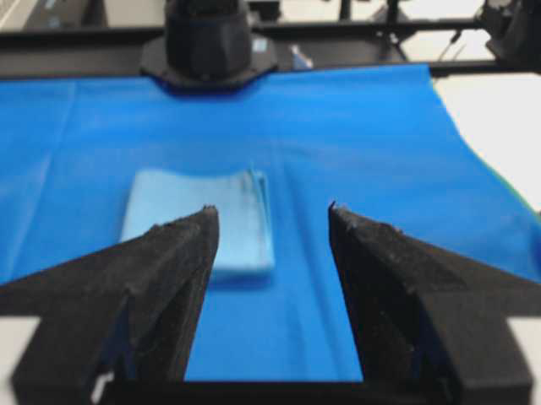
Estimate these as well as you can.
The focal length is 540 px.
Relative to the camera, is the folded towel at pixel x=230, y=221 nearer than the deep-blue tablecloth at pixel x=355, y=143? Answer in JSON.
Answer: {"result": true}
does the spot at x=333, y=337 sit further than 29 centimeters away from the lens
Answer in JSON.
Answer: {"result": true}
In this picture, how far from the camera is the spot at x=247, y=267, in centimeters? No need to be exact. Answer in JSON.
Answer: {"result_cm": 49}
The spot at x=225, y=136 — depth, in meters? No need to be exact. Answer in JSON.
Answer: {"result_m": 0.68}
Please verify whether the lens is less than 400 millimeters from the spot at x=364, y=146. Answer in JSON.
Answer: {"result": false}
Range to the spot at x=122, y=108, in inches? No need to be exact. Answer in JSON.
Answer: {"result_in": 29}
